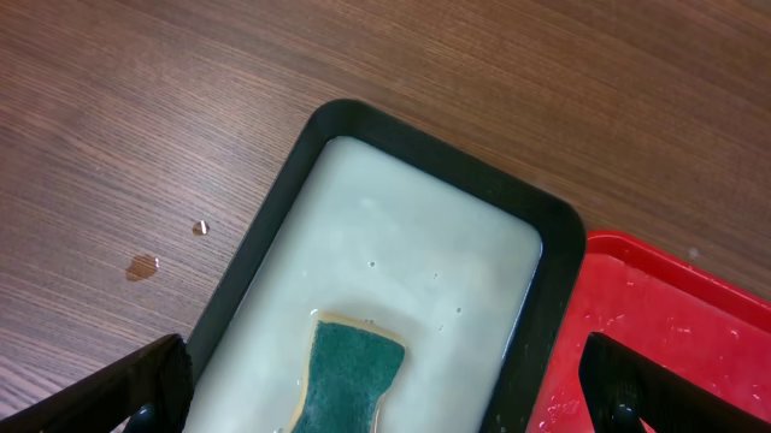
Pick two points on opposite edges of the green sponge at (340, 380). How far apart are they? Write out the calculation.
Actual size ≈ 5.0 cm
Opposite edges: (306, 371), (384, 392)
Size in pixels = sqrt((384 - 306)^2 + (392 - 371)^2) = 81 px
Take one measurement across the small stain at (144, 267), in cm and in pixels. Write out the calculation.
Actual size ≈ 1.8 cm
Opposite edges: (128, 267), (158, 267)
Size in pixels = 158 - 128 = 30 px
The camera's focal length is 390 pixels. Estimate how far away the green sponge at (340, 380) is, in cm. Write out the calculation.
Distance = focal length * actual size / size in pixels = 390 * 5.0 / 81 = 24.1 cm
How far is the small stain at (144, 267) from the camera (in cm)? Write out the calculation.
Distance = focal length * actual size / size in pixels = 390 * 1.8 / 30 = 23.4 cm
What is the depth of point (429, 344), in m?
0.25
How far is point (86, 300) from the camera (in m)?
0.24
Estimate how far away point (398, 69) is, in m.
0.29
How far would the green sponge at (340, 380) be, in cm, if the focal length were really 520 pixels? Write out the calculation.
Distance = focal length * actual size / size in pixels = 520 * 5.0 / 81 = 32.1 cm
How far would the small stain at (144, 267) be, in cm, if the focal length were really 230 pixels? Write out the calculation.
Distance = focal length * actual size / size in pixels = 230 * 1.8 / 30 = 13.8 cm
